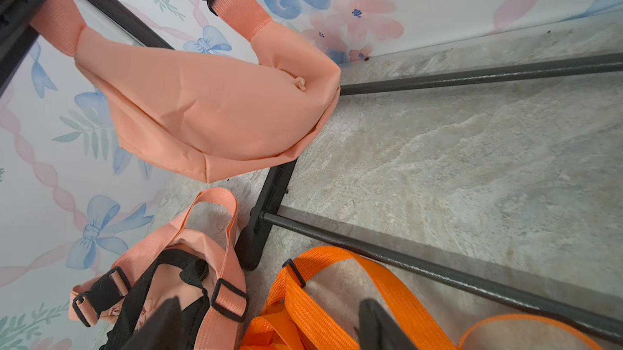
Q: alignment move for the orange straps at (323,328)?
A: Adjust 4.2cm right and 14.9cm down.
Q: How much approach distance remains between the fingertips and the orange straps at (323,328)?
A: Approx. 9.5cm.
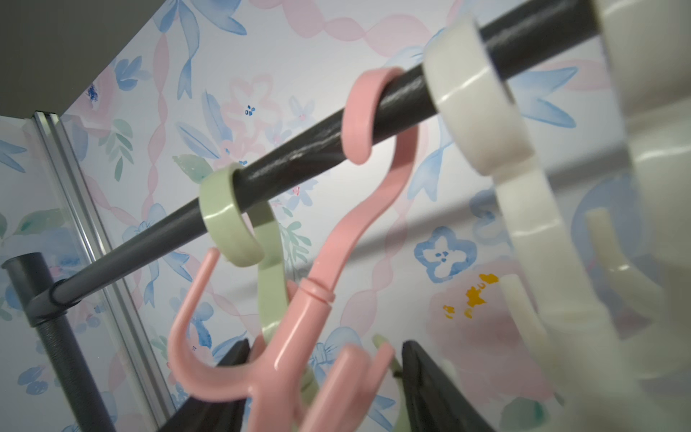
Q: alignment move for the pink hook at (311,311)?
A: Adjust 0.7cm left and 2.9cm up.
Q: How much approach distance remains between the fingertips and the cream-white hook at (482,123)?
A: Approx. 0.6cm.
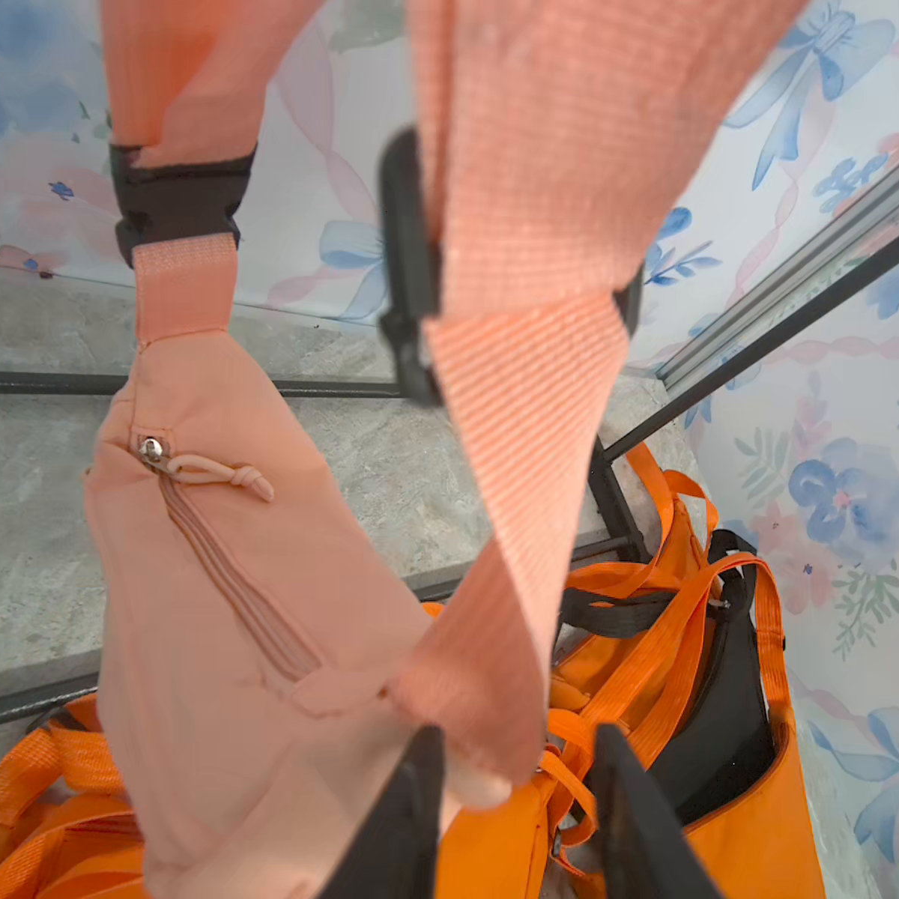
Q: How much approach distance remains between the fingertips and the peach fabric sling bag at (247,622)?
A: Approx. 5.3cm.
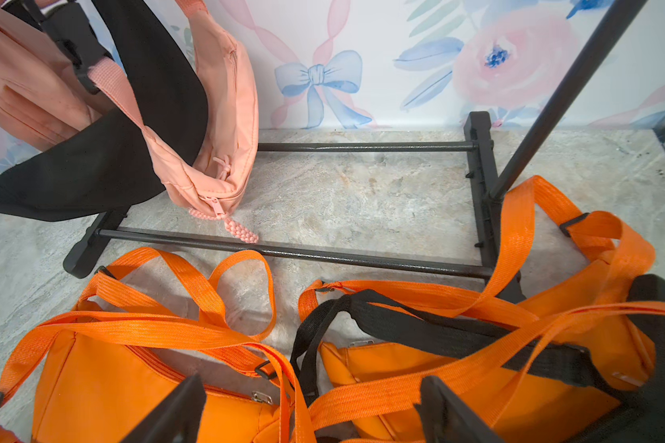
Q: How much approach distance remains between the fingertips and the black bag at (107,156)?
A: Approx. 24.6cm.
